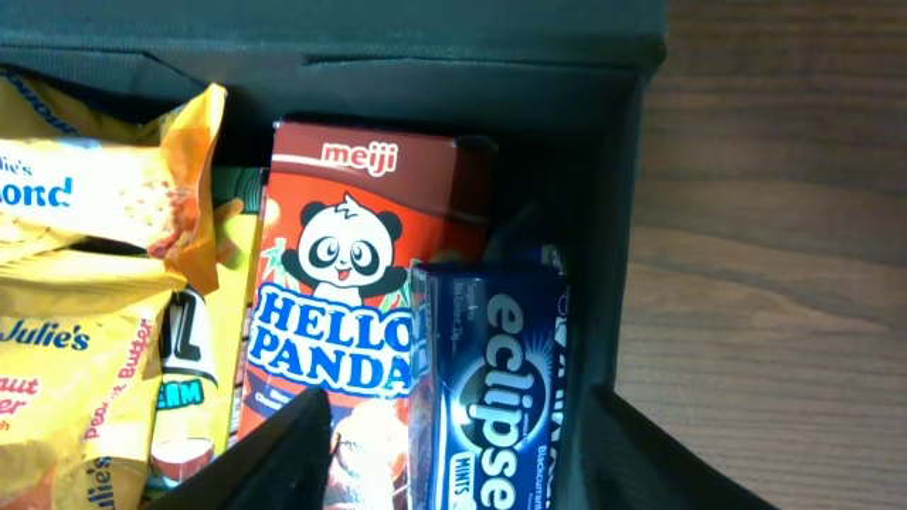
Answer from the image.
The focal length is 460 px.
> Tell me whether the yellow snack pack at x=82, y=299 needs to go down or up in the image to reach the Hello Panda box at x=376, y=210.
up
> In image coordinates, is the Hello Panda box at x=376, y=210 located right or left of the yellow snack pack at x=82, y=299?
right
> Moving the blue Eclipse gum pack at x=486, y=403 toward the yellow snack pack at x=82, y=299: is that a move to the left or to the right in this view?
left
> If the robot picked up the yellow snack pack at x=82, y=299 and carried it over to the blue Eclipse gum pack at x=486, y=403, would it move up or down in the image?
down
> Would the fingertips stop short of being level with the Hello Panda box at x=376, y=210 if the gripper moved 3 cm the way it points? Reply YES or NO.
YES
